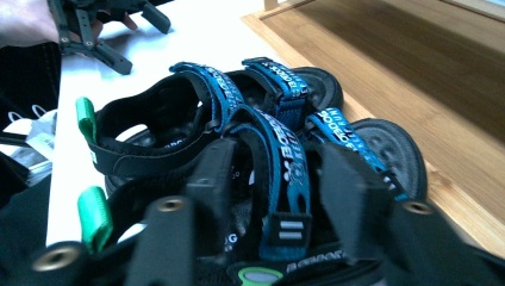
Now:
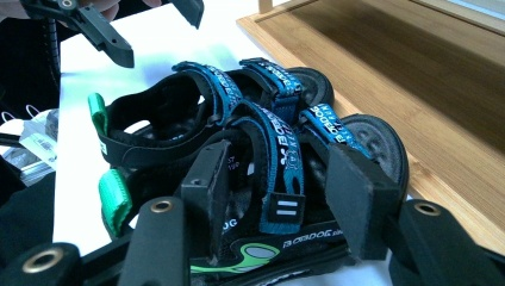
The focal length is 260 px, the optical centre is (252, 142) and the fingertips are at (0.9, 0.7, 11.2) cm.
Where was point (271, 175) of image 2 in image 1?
[273, 192]
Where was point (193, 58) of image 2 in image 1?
[192, 58]
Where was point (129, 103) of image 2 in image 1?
[122, 106]
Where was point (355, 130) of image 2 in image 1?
[367, 136]
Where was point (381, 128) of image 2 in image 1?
[396, 133]
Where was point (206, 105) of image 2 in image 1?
[204, 110]
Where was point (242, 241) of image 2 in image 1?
[240, 266]
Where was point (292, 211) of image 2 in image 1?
[297, 233]
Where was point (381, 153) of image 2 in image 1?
[396, 162]
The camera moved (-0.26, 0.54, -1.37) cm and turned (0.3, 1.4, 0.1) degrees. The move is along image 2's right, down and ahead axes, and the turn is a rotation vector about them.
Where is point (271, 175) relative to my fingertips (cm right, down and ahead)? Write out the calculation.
Match in image 1: (273, 192)
Lens distortion: small
With the camera's turn undone = (273, 192) rotated by (-0.3, -1.4, -0.1) degrees = (267, 193)
Shift in y = 193 - 175 = 18 px
Pixels from centre = 193 - 142 = 51 px
Depth = (focal length · move down - pixels from centre · move ahead) / shift = (260 · 0.54 - 51 · (-1.37)) / 18 = (140.4 - (-69.87)) / 18 = 210.27 / 18 = 11.7 cm
Right of the camera = (x - centre x) · depth / focal length = (271 - 252) · 11.7 / 260 = 0.9 cm
Down from the camera = (y - centre y) · depth / focal length = (175 - 142) · 11.7 / 260 = 1.5 cm
From the fingertips = (right, down, depth) - fingertips = (0.9, 1.5, 11.7) - (0.9, 0.7, 11.2) = (0.0, 0.8, 0.5) cm
Between the fingers? yes
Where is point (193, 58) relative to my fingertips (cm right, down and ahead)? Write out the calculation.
Match in image 1: (192, 58)
Lens distortion: small
With the camera's turn undone = (192, 58) rotated by (-0.3, -1.4, -0.1) degrees = (185, 59)
Shift in x = 185 - 193 = -8 px, too small to triangulate
Estimated depth ≈ 33.8 cm
Right of the camera = (x - centre x) · depth / focal length = (193 - 252) · 33.8 / 260 = -7.7 cm
Down from the camera = (y - centre y) · depth / focal length = (58 - 142) · 33.8 / 260 = -10.9 cm
From the fingertips = (right, down, depth) - fingertips = (-7.7, -10.9, 33.8) - (0.9, 0.7, 11.2) = (-8.6, -11.6, 22.6) cm
Between the fingers? no
